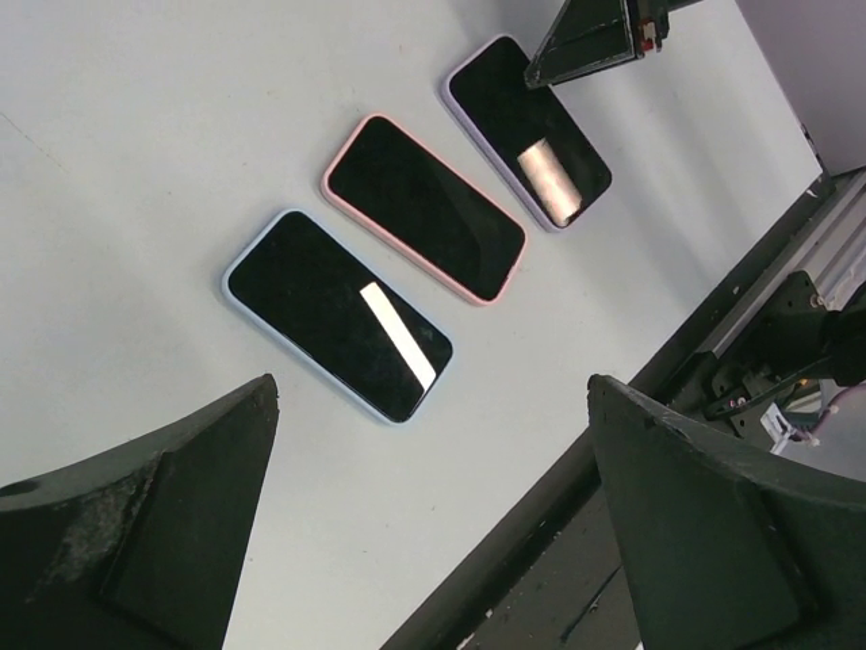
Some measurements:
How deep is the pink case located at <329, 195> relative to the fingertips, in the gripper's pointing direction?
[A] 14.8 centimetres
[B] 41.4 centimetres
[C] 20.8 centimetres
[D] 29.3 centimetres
C
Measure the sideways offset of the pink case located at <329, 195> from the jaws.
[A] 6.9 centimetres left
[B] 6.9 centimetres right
A
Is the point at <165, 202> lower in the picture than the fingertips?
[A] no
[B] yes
A
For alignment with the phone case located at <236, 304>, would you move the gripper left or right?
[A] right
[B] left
B
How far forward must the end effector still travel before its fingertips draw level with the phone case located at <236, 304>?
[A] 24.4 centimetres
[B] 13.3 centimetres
B
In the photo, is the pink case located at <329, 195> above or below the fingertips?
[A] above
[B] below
A
